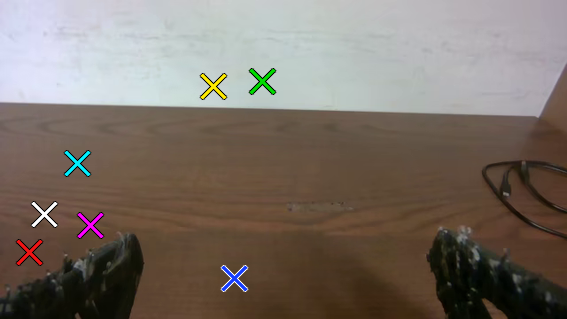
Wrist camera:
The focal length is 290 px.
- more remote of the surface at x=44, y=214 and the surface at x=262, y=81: The surface at x=262, y=81.
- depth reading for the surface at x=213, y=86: 58 cm.
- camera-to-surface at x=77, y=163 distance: 42 cm.
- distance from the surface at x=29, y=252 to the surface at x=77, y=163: 17 cm.
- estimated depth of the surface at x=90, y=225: 32 cm.
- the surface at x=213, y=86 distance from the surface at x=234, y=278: 42 cm.
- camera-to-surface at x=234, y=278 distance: 27 cm.
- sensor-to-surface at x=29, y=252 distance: 29 cm.
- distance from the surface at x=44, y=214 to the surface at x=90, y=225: 7 cm.
